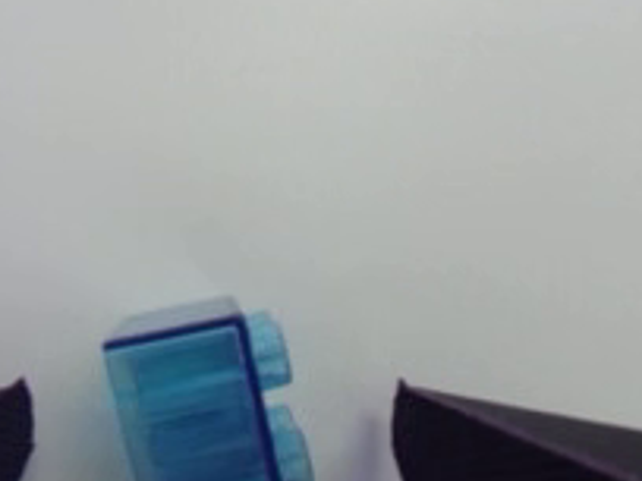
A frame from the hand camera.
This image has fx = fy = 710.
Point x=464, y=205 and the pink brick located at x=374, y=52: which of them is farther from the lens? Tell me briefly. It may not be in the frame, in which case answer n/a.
n/a

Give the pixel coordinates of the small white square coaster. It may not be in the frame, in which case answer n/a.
n/a

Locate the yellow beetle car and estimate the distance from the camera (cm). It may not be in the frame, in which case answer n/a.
n/a

